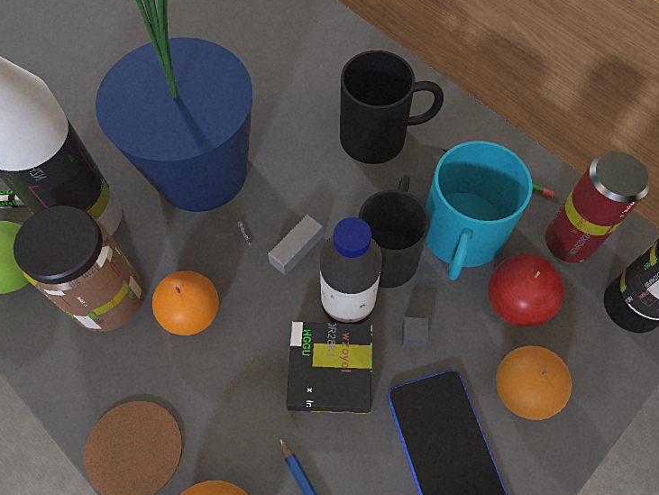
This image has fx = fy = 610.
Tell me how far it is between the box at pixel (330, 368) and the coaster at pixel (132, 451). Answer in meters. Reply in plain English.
Straight-line distance, the box at pixel (330, 368) to the coaster at pixel (132, 451): 0.193 metres.
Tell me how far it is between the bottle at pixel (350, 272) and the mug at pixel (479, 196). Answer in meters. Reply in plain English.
Straight-line distance, the bottle at pixel (350, 272) to the mug at pixel (479, 196): 0.234 metres.
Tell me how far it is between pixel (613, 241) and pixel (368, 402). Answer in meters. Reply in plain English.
Straight-line distance, pixel (613, 241) to pixel (368, 402): 0.321 metres.
